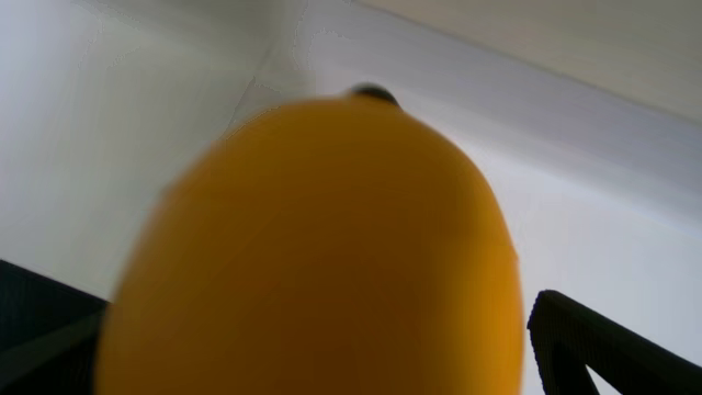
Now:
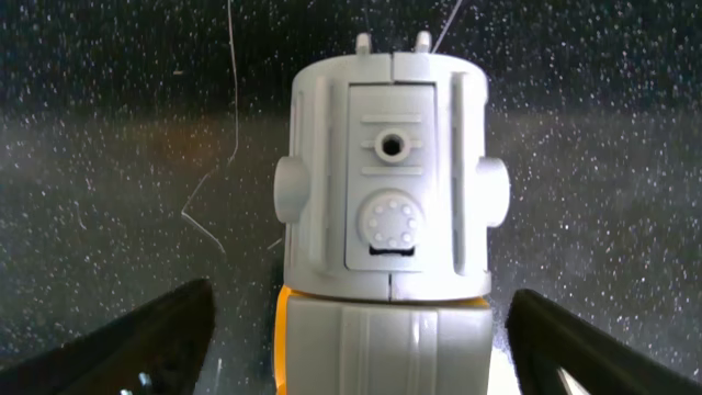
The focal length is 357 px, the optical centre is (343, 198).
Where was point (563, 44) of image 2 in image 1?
out of view
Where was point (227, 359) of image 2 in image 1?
on the gripper
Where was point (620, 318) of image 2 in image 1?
out of view
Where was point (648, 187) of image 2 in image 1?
out of view
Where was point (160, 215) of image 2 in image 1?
out of view
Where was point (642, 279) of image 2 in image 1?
out of view
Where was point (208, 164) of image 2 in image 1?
out of view
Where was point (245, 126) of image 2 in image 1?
out of view
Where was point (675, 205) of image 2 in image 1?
out of view
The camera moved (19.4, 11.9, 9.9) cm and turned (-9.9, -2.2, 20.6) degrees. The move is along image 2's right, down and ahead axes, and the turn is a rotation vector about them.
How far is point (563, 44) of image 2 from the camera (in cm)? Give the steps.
Same point in image 1: out of view, so can't triangulate
Depth: about 14.4 cm
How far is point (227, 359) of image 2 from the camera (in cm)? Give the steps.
Same point in image 1: it moves with the camera, so can't triangulate
Depth: about 8.8 cm
